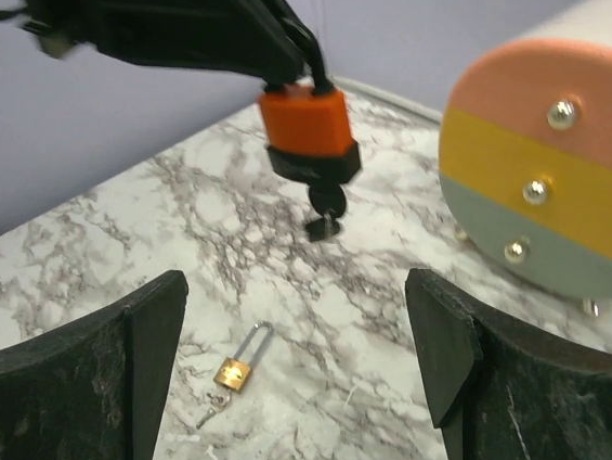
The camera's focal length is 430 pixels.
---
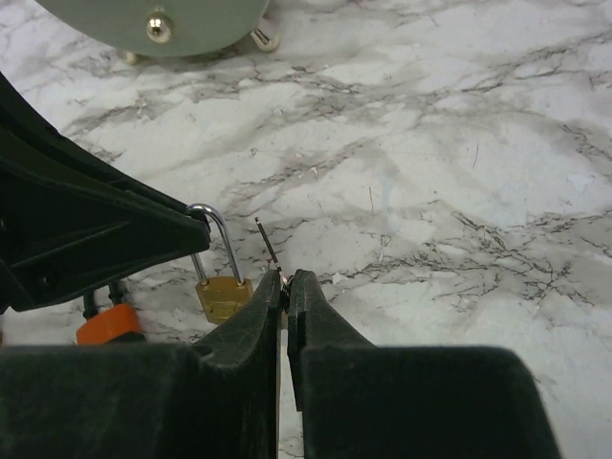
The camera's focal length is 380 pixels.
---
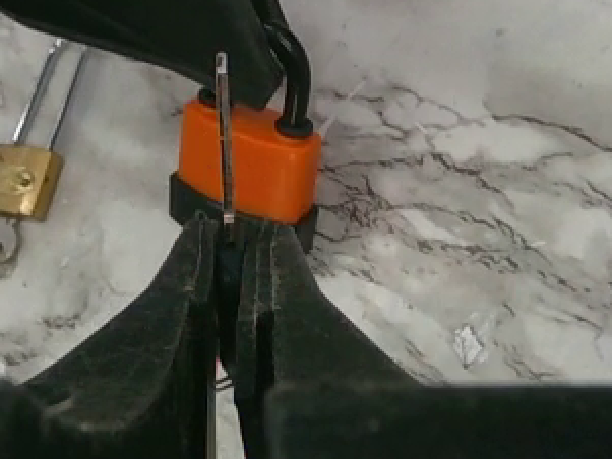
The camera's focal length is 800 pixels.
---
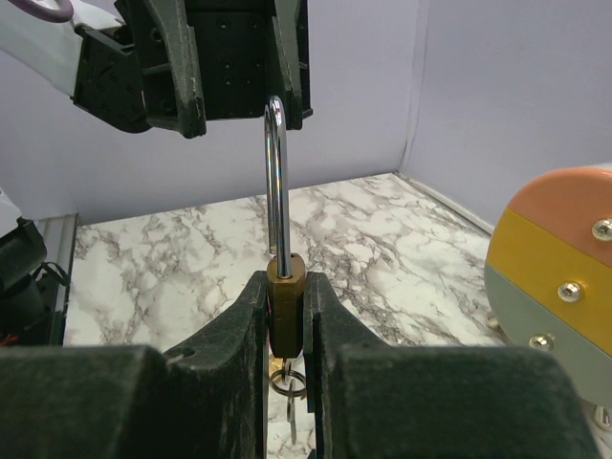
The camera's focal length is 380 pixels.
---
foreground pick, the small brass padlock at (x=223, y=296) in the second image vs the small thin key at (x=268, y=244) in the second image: The small brass padlock.
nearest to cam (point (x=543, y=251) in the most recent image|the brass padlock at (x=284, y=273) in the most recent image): The brass padlock at (x=284, y=273) in the most recent image.
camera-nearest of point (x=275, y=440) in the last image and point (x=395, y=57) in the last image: Point (x=275, y=440) in the last image.
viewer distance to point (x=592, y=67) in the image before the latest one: 24 centimeters.
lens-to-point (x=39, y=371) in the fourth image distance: 3 centimeters.
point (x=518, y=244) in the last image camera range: 43 centimeters.
